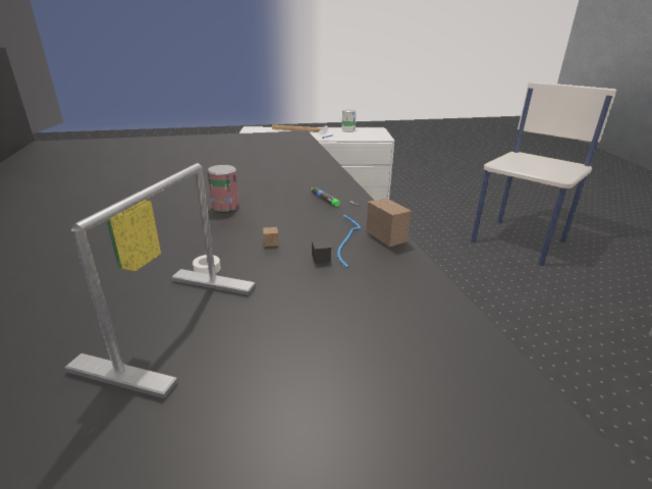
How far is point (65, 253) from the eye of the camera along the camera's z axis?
2.879ft

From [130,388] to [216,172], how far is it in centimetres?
61.1

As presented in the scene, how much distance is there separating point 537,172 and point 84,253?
7.029ft

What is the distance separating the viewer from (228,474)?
44.8cm

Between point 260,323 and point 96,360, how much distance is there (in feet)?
0.788

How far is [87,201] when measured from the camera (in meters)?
1.139

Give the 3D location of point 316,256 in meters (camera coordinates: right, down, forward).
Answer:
(-0.020, 0.024, 0.847)

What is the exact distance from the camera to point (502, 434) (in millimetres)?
498

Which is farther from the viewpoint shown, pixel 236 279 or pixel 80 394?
pixel 236 279

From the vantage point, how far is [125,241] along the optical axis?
0.543 m

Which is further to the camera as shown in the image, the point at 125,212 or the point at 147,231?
the point at 147,231

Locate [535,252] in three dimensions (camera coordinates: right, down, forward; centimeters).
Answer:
(117.6, 4.3, 230.0)

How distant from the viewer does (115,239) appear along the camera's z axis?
0.547m

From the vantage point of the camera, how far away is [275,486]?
437 mm

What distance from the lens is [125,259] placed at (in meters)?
0.558

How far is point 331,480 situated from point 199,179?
481mm

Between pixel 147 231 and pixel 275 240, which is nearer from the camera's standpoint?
pixel 147 231
